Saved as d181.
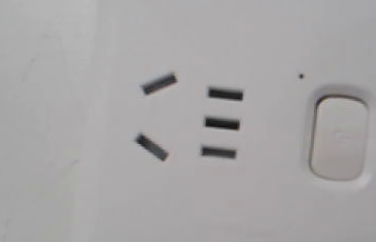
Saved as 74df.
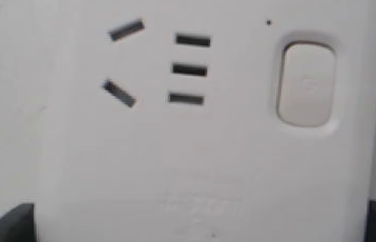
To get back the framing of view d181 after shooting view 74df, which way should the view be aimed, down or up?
Up

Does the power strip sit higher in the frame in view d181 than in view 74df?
No

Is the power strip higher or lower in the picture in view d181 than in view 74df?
Lower

